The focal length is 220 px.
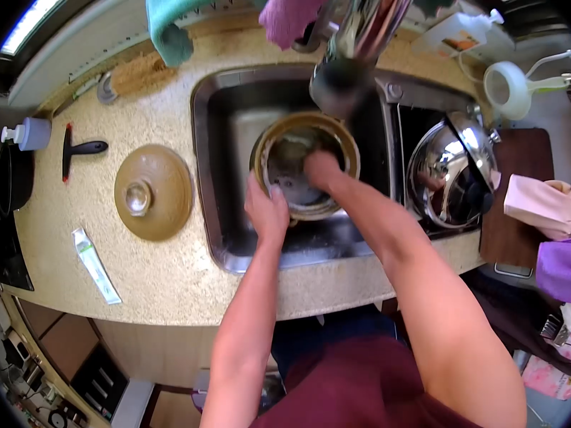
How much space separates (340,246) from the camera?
0.452m

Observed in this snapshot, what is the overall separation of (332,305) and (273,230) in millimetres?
205

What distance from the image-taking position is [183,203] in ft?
1.118

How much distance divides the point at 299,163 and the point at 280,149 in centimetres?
6.4

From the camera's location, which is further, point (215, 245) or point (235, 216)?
point (235, 216)

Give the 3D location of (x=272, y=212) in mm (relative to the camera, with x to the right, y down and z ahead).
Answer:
(-23, -2, 391)

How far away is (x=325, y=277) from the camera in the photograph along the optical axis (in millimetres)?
410

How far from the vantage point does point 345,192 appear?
1.172ft

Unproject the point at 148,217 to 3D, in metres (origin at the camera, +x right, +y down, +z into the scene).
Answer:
(-0.228, 0.004, 0.316)

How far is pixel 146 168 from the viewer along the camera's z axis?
30.7 cm

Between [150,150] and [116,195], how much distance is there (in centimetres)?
10.9

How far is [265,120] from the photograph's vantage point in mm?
553

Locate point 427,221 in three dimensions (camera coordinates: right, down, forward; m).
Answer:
(0.346, 0.016, 0.459)

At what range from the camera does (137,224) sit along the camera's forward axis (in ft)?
1.062

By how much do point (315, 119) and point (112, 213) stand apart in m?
0.449

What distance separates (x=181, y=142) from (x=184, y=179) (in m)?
0.068

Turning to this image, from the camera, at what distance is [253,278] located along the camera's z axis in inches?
13.47

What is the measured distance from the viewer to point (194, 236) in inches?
14.69

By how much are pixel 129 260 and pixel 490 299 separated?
912mm
